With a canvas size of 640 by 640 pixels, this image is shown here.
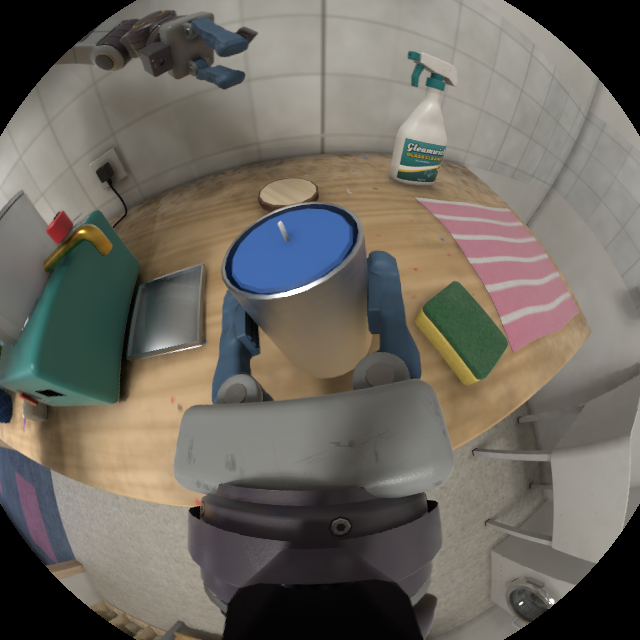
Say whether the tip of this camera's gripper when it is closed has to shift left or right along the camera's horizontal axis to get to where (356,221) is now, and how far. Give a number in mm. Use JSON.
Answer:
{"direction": "right", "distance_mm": 22}

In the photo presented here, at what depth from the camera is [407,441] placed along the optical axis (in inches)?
1.48

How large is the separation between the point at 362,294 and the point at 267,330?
1.78 inches

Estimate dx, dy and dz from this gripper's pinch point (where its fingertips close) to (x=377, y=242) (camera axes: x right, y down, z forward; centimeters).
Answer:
(8.3, -8.2, 15.4)

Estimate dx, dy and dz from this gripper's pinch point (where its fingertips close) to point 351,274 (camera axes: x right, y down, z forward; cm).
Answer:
(1.8, 0.4, -4.2)

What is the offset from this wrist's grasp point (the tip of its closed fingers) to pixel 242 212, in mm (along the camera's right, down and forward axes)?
(-116, -150, 189)

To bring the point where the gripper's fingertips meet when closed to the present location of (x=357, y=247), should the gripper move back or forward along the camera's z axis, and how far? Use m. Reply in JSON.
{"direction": "back", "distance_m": 0.045}

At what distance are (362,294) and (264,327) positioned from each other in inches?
1.79

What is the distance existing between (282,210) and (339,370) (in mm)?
98

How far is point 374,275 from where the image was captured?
99 mm

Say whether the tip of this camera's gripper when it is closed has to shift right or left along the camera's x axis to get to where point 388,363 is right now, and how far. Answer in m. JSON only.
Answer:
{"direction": "right", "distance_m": 0.028}

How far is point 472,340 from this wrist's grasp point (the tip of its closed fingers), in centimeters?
16.7

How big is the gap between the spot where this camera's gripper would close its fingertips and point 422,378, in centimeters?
15.0

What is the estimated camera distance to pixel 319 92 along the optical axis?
27.9 centimetres

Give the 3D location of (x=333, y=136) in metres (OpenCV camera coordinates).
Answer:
(0.030, -0.414, 0.382)

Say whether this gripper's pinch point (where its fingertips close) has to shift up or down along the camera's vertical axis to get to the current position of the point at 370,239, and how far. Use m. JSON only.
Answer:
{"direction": "up", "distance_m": 0.086}

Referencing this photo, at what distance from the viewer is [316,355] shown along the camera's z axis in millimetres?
111

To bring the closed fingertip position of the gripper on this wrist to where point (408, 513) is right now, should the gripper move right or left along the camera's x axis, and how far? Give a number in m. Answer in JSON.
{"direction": "right", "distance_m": 0.024}

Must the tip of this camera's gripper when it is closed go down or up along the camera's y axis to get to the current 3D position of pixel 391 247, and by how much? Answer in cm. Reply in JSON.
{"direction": "up", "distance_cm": 7.5}

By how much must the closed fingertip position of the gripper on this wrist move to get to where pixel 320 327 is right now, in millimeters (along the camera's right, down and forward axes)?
(7, 24, -31)
